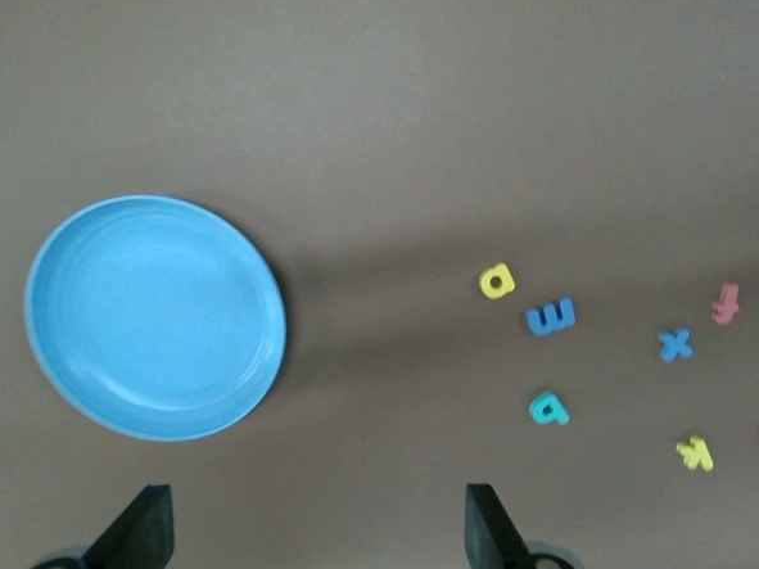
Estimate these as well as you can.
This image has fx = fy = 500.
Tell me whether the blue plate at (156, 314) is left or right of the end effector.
Left
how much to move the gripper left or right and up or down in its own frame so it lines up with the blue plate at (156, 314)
Left 14.8 cm, up 3.6 cm
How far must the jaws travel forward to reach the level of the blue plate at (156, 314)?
23.9 cm
